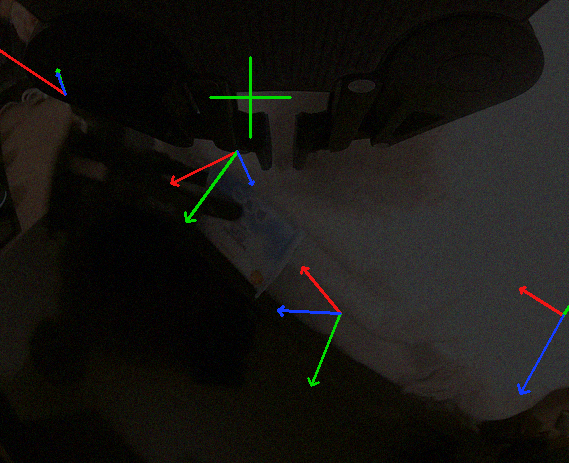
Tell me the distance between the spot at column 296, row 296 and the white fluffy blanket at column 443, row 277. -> roughly 14.5 centimeters
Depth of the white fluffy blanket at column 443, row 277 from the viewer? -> Close to 17.1 centimeters.
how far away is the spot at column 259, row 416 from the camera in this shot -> Roughly 19.7 centimeters from the viewpoint.
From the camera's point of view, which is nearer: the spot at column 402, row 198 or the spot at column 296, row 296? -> The spot at column 402, row 198 is closer.
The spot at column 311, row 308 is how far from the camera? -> The spot at column 311, row 308 sits about 26.3 centimeters away.
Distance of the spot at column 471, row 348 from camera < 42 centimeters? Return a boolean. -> True
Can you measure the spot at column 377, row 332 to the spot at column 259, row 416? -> Just about 13.5 centimeters.
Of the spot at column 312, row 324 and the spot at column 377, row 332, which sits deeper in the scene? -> The spot at column 312, row 324 is more distant.
